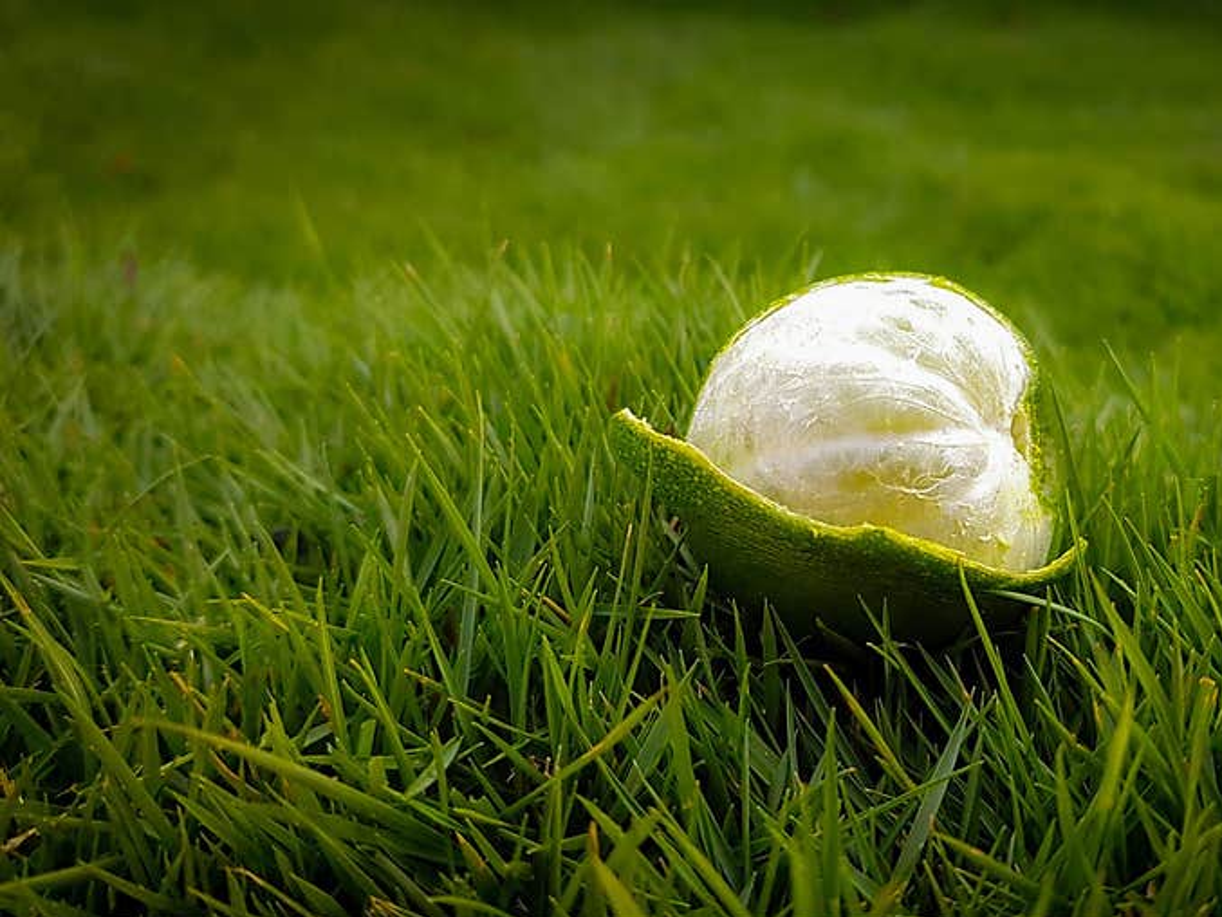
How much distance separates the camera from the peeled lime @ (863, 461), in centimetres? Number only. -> 23.8
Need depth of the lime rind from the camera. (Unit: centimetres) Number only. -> 23.4
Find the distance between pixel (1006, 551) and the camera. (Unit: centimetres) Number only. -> 24.3
